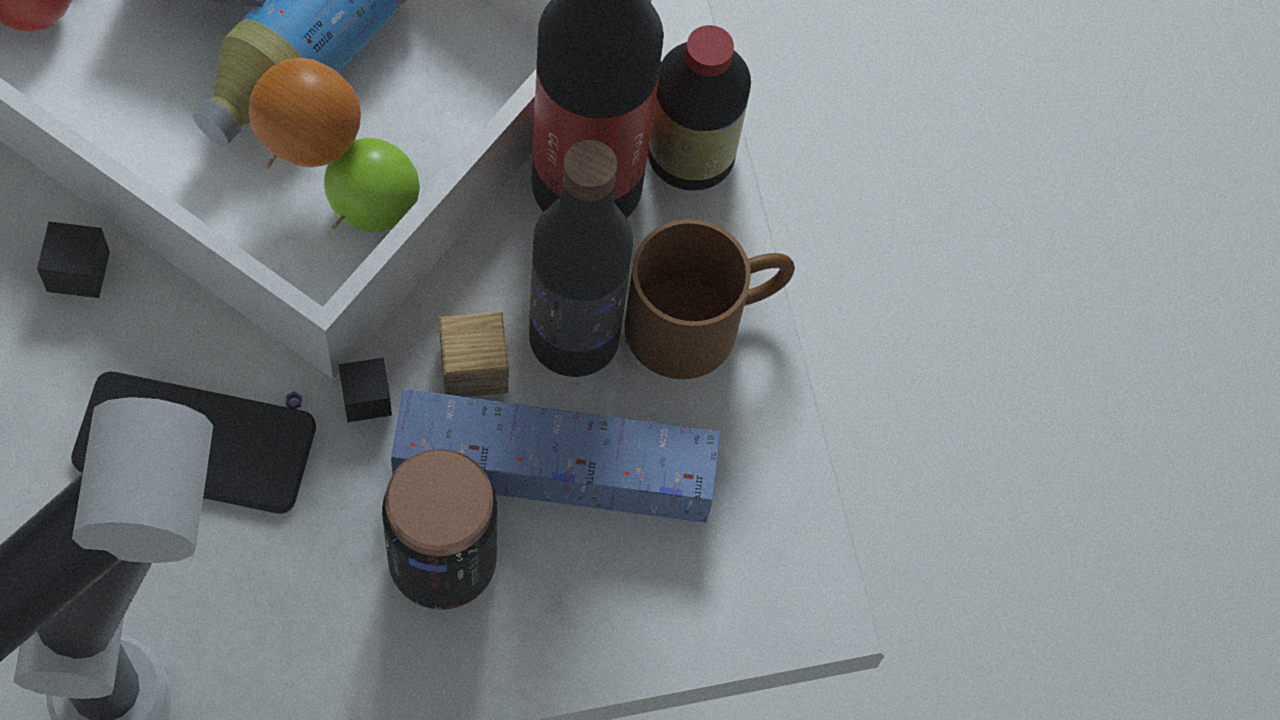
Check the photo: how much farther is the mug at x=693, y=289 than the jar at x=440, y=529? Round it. 0.2 m
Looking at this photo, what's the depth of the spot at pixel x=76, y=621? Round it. 1.1 m
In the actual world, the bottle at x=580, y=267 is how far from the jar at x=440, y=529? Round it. 0.2 m
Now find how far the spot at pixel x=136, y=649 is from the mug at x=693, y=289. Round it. 0.4 m
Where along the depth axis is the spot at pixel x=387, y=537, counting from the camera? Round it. 1.3 m
